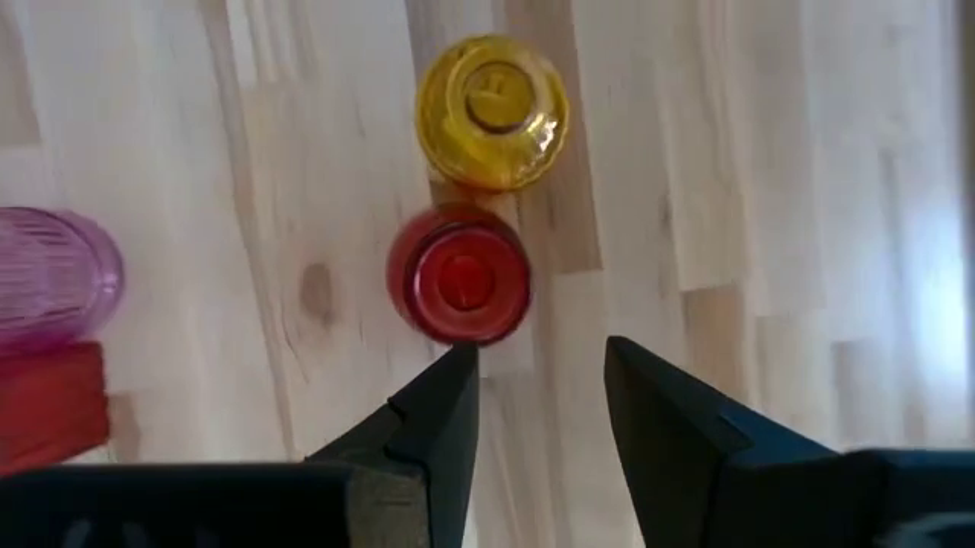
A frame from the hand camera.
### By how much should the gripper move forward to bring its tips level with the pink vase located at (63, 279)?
Roughly 0.10m ahead of the tips.

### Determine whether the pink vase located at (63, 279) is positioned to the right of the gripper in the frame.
No.

